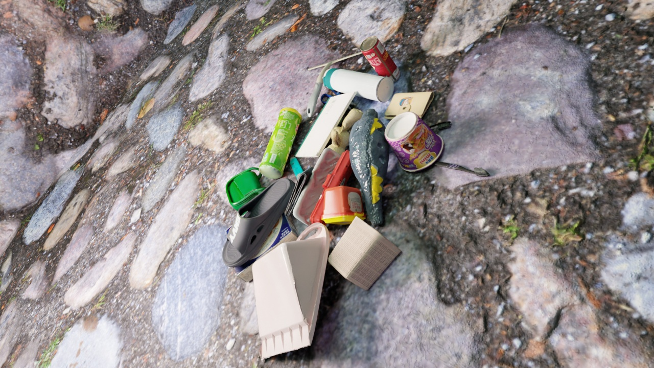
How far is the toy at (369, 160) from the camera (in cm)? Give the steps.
Edges: (373, 108), (373, 226)
Actual size parallel to the image plane: about 27.2 cm
Apparent size = 226 - 108 = 118 px
Focal length: about 470 px
Depth = focal length * actual size / apparent size = 470 * 27.2 / 118 = 108.3 cm
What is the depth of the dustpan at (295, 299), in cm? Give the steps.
Edges: (312, 223), (290, 351)
Actual size parallel to the image plane: about 27.8 cm
Apparent size = sqrt((312 - 290)^2 + (351 - 223)^2) = 130 px
Depth = focal length * actual size / apparent size = 470 * 27.8 / 130 = 100.5 cm
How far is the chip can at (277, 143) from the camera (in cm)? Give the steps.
Edges: (294, 109), (267, 178)
Actual size parallel to the image plane: about 21.7 cm
Apparent size = sqrt((294 - 267)^2 + (178 - 109)^2) = 74 px
Depth = focal length * actual size / apparent size = 470 * 21.7 / 74 = 137.8 cm
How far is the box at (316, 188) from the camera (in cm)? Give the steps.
Edges: (343, 151), (304, 224)
Actual size parallel to the image plane: about 19.9 cm
Apparent size = sqrt((343 - 304)^2 + (224 - 151)^2) = 83 px
Depth = focal length * actual size / apparent size = 470 * 19.9 / 83 = 112.7 cm
